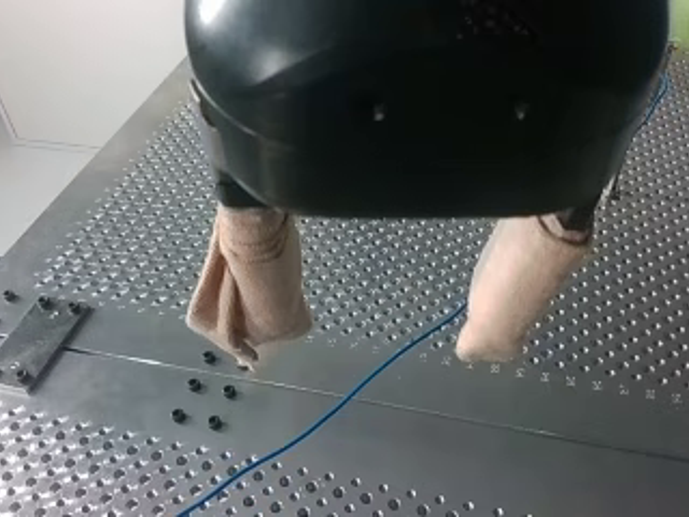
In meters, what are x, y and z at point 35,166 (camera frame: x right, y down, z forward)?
(-1.046, -0.309, 2.248)

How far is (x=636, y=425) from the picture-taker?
1.509 feet

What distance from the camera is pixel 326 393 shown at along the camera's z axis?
0.52 meters

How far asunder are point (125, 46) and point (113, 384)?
5.522 ft

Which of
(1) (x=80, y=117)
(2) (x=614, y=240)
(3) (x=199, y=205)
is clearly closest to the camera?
(2) (x=614, y=240)

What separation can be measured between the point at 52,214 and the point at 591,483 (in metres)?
0.59

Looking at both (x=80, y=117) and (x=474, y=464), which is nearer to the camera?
(x=474, y=464)

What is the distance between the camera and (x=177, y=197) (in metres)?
0.73

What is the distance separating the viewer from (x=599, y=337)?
0.52 metres

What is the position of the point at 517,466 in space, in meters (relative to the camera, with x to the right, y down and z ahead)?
(0.118, 0.141, 0.440)

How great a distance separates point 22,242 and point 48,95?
171.7 cm

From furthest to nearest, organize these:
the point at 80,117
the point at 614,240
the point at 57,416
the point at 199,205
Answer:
the point at 80,117
the point at 199,205
the point at 614,240
the point at 57,416

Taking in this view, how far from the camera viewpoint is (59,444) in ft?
1.63

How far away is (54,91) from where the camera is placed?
2171 millimetres

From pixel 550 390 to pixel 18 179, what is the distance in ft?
7.00

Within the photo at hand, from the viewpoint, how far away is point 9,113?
228.3cm

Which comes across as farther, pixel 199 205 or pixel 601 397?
pixel 199 205

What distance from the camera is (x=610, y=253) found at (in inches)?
24.87

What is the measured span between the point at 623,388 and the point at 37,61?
2.13 metres

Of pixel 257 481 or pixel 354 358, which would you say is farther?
pixel 354 358

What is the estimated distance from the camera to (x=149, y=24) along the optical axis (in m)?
1.91

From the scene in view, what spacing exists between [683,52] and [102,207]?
2.629ft

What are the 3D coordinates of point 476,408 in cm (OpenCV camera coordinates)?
(10.3, 11.6, 50.2)
